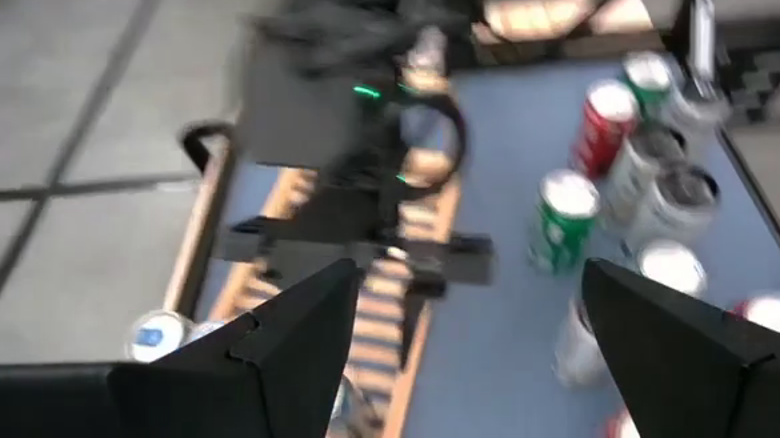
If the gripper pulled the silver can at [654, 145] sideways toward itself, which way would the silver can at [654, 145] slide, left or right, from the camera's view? left
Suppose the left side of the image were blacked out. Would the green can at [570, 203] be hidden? no
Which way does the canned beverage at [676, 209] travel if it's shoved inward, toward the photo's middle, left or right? left
